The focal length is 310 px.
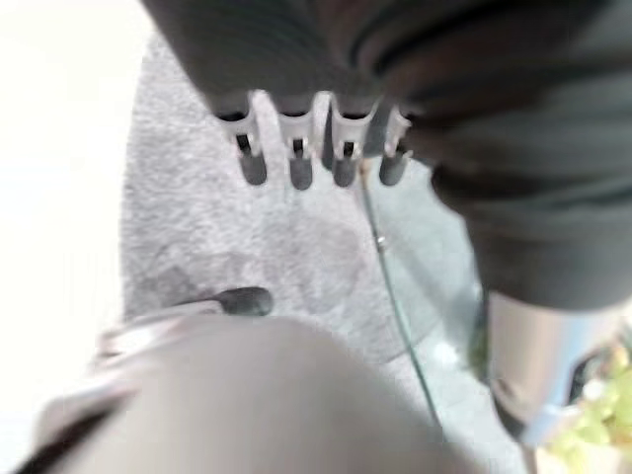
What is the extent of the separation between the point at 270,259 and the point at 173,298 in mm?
202

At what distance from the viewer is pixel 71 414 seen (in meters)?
0.133

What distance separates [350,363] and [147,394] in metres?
0.082

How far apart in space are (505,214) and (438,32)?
0.028 m

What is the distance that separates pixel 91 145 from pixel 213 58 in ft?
2.242

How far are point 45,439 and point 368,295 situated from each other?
0.636 meters

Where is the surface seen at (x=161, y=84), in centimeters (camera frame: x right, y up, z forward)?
(-32.8, 34.7, 63.1)

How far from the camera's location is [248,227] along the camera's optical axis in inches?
25.71

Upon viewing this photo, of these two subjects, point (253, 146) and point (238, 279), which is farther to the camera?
point (238, 279)

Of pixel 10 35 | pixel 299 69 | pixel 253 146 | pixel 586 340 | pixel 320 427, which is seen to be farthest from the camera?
pixel 10 35

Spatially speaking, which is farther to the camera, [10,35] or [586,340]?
[10,35]

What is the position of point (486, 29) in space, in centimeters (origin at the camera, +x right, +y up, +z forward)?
(2.2, 2.9, 4.0)

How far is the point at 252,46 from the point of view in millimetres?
68

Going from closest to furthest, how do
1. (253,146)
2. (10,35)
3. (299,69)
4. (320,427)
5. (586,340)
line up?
(586,340) → (299,69) → (320,427) → (253,146) → (10,35)

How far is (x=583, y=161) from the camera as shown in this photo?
0.129ft

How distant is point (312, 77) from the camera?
7.7 centimetres

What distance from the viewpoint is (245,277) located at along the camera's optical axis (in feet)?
2.104

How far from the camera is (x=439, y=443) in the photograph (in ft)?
0.327

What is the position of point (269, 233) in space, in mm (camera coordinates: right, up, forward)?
(-115, 45, 663)

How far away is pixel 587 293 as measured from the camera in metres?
0.040

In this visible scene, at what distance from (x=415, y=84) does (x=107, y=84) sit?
769mm

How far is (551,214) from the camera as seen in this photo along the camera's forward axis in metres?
0.041

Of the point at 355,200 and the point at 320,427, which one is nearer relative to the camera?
the point at 320,427
